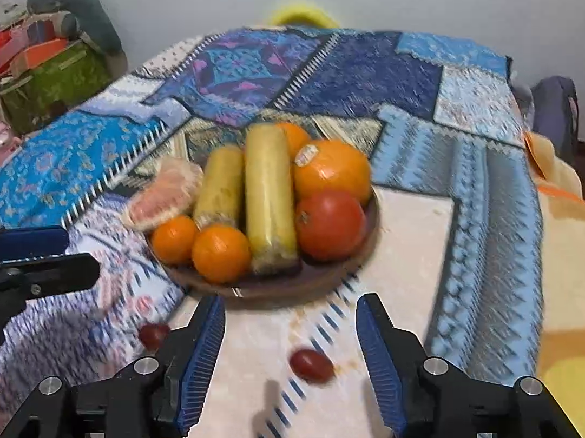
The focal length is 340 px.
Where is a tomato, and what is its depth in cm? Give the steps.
Pixel: (329, 218)
Opposite edges: (330, 190), (330, 260)
Size in pixels = 260 - 190 = 70 px
Real size ≈ 4.7 cm
Distance from the camera = focal length × real size / size in pixels = 340 × 4.7 / 70 = 22.8 cm
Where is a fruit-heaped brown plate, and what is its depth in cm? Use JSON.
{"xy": [311, 279], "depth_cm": 21.5}
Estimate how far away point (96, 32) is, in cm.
118.3
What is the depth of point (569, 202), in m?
0.247
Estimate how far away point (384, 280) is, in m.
0.229
